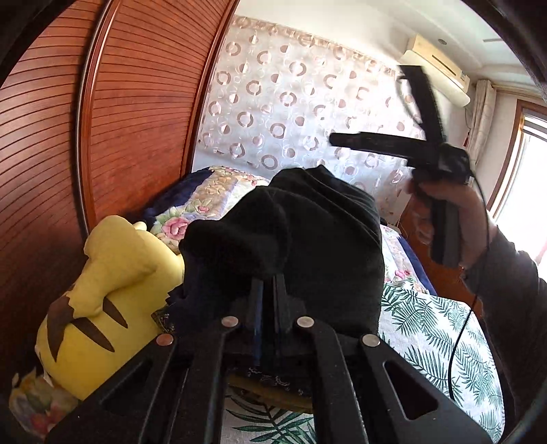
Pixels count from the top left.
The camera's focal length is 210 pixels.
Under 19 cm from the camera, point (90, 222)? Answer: no
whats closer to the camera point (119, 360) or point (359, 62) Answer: point (119, 360)
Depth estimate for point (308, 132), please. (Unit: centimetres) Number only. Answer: 170.7
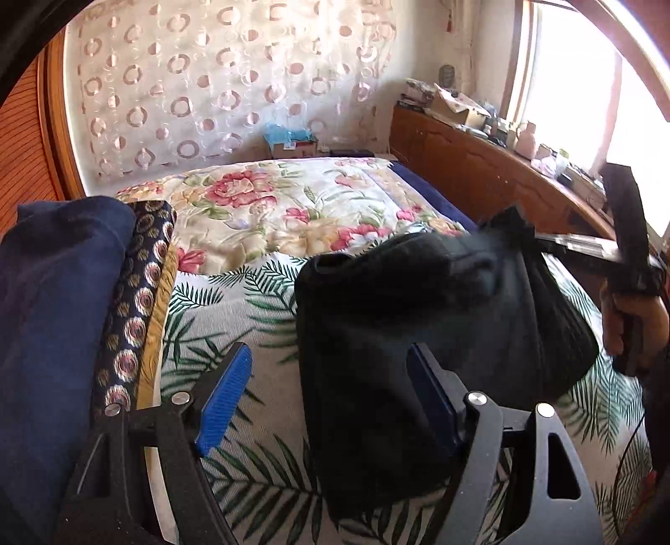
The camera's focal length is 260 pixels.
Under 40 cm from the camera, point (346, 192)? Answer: no
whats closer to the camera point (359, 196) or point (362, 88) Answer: point (359, 196)
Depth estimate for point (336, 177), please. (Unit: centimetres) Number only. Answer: 99.7
